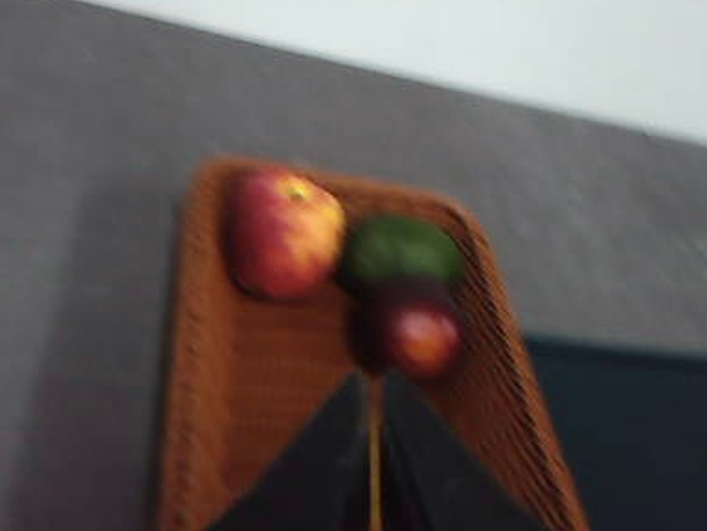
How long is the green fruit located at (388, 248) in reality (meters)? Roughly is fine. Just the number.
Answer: 0.07
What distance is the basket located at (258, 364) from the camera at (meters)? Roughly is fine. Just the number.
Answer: 0.47
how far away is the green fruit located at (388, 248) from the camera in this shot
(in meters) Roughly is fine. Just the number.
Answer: 0.51
